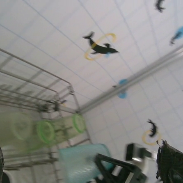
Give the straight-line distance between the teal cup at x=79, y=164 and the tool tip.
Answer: roughly 0.231 m
